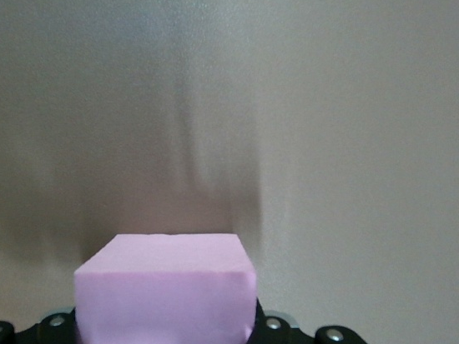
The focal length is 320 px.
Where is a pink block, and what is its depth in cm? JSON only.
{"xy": [164, 301], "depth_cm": 10.7}
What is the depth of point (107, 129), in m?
0.16
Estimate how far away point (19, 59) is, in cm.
15.1
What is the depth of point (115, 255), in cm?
12.7
